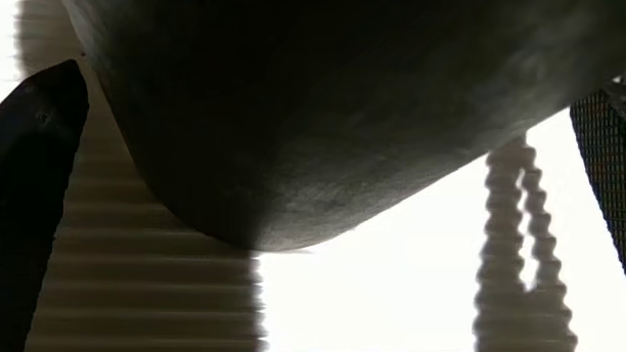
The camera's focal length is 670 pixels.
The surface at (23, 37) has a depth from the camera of 14.1 centimeters.
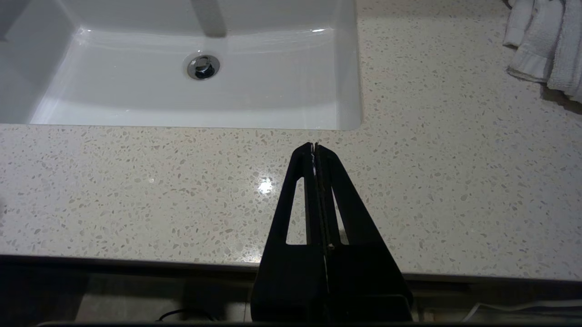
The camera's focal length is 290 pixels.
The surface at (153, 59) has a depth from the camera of 47.0 centimeters.
